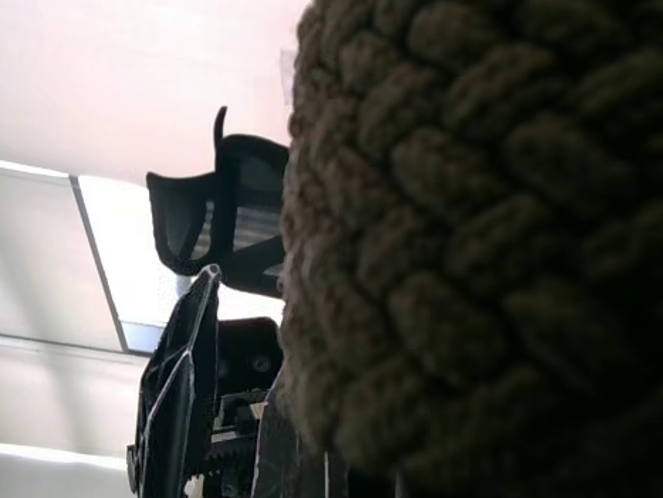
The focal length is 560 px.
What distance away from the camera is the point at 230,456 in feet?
0.612

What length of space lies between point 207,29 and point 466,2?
1.182 meters

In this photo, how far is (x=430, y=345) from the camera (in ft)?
0.206

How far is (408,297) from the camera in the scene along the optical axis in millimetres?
64

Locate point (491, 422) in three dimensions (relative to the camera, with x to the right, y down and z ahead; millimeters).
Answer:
(18, 19, 60)

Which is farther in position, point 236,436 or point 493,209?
point 236,436

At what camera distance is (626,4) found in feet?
0.195

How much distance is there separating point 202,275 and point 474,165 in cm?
11.3

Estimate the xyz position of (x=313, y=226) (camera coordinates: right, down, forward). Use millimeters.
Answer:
(-2, -3, 76)

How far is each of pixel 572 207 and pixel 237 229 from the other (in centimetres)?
119.6

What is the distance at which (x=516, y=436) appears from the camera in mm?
60

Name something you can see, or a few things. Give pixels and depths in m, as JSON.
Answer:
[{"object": "braided belt", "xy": [524, 179], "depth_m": 0.061}]

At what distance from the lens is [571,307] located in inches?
2.31

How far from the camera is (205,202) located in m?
1.154

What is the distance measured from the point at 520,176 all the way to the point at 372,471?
38mm

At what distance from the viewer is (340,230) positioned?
0.072 metres

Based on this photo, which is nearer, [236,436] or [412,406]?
[412,406]
